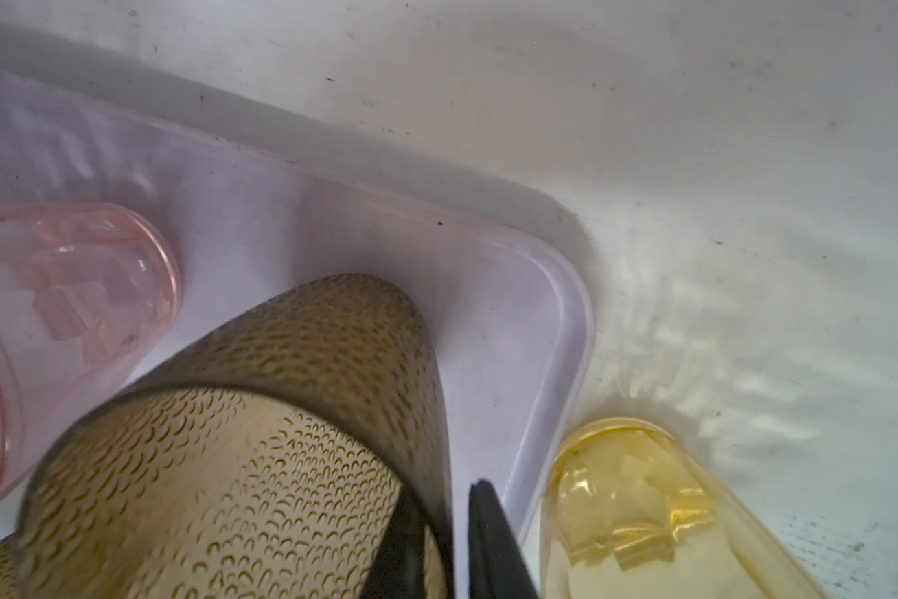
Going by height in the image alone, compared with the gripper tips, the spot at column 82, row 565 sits lower.
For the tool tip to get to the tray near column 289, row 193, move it 5.3 centimetres left, 2.9 centimetres up and 8.9 centimetres forward.
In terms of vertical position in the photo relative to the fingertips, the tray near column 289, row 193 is further up.
